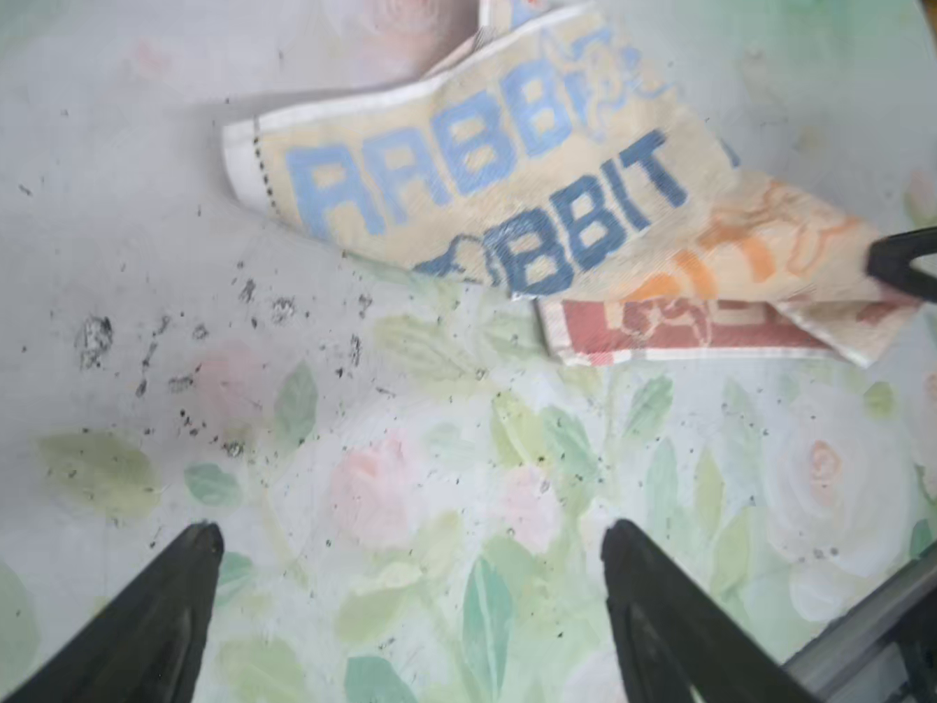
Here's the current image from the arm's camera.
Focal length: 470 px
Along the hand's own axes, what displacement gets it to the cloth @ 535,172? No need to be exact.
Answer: Right 7 cm, then up 3 cm, then forward 18 cm
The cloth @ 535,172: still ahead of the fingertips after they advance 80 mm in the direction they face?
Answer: Yep
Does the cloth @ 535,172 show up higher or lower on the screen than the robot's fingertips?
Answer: Higher
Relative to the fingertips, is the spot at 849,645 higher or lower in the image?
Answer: Lower
